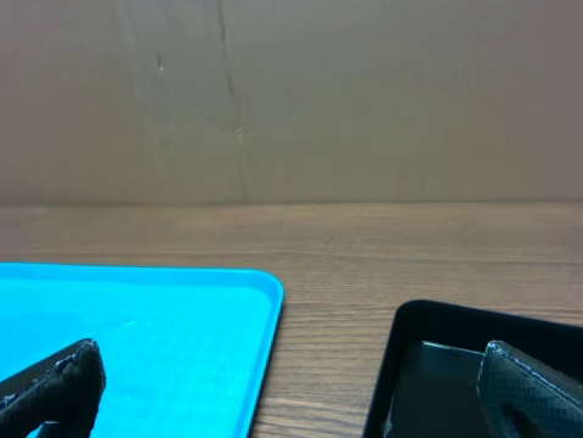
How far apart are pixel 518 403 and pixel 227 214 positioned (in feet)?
1.85

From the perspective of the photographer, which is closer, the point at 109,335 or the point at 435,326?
the point at 435,326

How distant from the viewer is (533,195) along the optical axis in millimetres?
580

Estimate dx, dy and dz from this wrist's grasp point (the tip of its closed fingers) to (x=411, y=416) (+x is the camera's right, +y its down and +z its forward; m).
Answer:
(0.086, 0.106, 0.184)

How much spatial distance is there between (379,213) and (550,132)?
0.26 m

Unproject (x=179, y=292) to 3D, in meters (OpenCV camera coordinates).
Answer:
(-0.125, 0.082, 0.437)

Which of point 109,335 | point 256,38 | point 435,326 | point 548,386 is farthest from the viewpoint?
point 256,38

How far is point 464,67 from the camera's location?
1.692 ft

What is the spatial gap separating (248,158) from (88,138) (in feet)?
0.89

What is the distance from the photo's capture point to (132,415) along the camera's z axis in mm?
296

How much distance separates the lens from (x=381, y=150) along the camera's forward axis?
1.912 feet

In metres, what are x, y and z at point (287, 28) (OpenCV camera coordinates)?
(-0.006, -0.255, 0.525)

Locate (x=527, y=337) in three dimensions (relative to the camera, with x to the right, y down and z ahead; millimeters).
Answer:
(185, 93, 307)

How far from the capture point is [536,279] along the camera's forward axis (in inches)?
16.36

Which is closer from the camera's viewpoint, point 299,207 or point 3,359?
point 3,359

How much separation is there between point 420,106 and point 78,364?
546mm

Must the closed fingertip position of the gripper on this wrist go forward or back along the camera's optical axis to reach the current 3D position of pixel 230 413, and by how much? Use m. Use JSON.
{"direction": "forward", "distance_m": 0.198}

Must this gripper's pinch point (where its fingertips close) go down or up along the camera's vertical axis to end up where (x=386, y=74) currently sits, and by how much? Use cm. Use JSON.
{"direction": "up", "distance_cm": 23.0}

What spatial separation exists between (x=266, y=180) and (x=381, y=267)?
0.26 meters

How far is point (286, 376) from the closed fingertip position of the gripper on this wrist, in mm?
248

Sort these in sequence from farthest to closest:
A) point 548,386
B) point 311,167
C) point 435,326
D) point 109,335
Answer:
point 311,167
point 109,335
point 435,326
point 548,386

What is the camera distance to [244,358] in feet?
1.12

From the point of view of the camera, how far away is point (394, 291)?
41.6 centimetres

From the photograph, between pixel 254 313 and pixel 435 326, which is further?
pixel 254 313

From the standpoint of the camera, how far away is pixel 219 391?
1.024 feet

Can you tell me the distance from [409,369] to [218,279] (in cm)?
22.6

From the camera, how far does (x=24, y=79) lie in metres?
0.61
